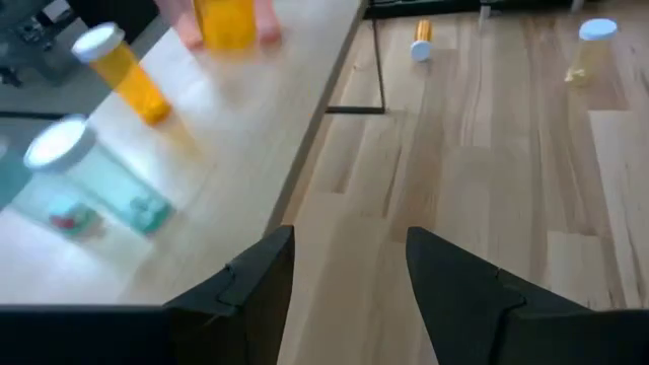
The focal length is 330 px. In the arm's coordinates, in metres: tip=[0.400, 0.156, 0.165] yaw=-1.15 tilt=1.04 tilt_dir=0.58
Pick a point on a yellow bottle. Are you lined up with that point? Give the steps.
Yellow bottle: pixel (598, 29)
Going straight down, the gripper lands at: (401, 354)
Offset right in the image ≈ 0.220 m
Offset up in the image ≈ 0.249 m
Image right, in the arm's axes = (cos(yaw), sin(yaw)) = (cos(-1.15), sin(-1.15)) = (0.408, -0.913)
Image up, in the arm's axes = (-sin(yaw), cos(yaw)) = (0.913, 0.408)
Move = offset right · image right + offset up · image up = 0.220 · (0.408, -0.913) + 0.249 · (0.913, 0.408) = (0.317, -0.099) m
Goal = tip + move = (0.400, 0.156) + (0.317, -0.099) = (0.717, 0.057) m
Length of the move = √(0.317² + (-0.099)²) = 0.332 m
Lined up (within 0.02 m)? 0.332 ≥ 0.02, so no
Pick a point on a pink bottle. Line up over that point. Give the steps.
Pink bottle: pixel (269, 28)
Going straight down, the gripper lands at: (401, 354)
Offset right in the image ≈ -0.062 m
Offset up in the image ≈ 0.204 m
Image right, in the arm's axes = (cos(yaw), sin(yaw)) = (cos(-1.15), sin(-1.15)) = (0.408, -0.913)
Image up, in the arm's axes = (-sin(yaw), cos(yaw)) = (0.913, 0.408)
Move = offset right · image right + offset up · image up = -0.062 · (0.408, -0.913) + 0.204 · (0.913, 0.408) = (0.161, 0.140) m
Goal = tip + move = (0.400, 0.156) + (0.161, 0.140) = (0.561, 0.296) m
Length of the move = √(0.161² + 0.140²) = 0.213 m
Lined up to begin with (within 0.02 m)? 0.213 ≥ 0.02, so no
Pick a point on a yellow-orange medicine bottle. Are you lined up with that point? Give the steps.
Yellow-orange medicine bottle: pixel (99, 49)
Going straight down, the gripper lands at: (401, 354)
Offset right in the image ≈ -0.140 m
Offset up in the image ≈ 0.127 m
Image right, in the arm's axes = (cos(yaw), sin(yaw)) = (cos(-1.15), sin(-1.15)) = (0.408, -0.913)
Image up, in the arm's axes = (-sin(yaw), cos(yaw)) = (0.913, 0.408)
Move = offset right · image right + offset up · image up = -0.140 · (0.408, -0.913) + 0.127 · (0.913, 0.408) = (0.059, 0.180) m
Goal = tip + move = (0.400, 0.156) + (0.059, 0.180) = (0.459, 0.336) m
Length of the move = √(0.059² + 0.180²) = 0.189 m
Lined up (within 0.02 m)? 0.189 ≥ 0.02, so no
